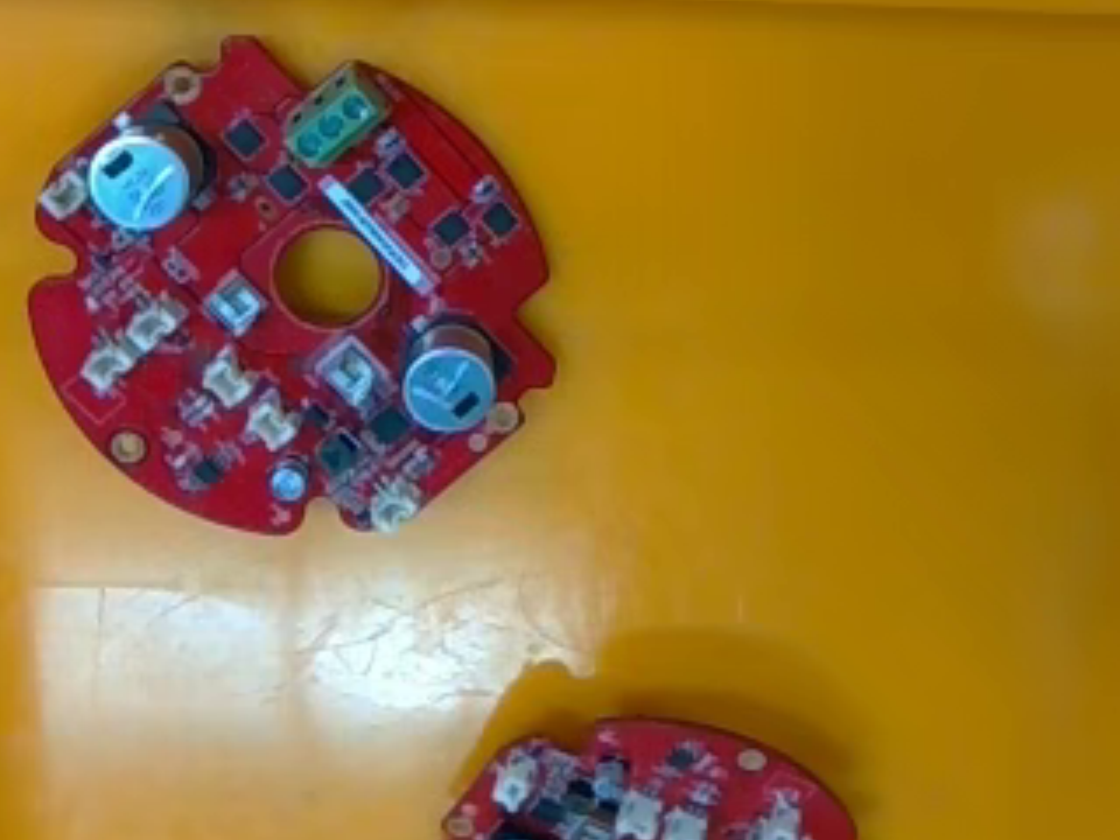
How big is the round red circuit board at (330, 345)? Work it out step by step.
Physical span ≈ 9.1 cm
Opposite edges: (126, 107), (450, 484)
Span in the image = √((450 − 126)² + (484 − 107)²) = 497 px
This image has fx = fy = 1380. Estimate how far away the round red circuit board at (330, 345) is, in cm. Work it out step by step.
Distance = focal length × physical span / span in the image = 1380 × 9.1 / 497 = 25.3 cm
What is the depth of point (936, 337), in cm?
27.0
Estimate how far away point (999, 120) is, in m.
0.254
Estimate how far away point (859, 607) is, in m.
0.292
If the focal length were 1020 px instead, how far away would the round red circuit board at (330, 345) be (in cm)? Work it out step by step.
Distance = focal length × physical span / span in the image = 1020 × 9.1 / 497 = 18.7 cm
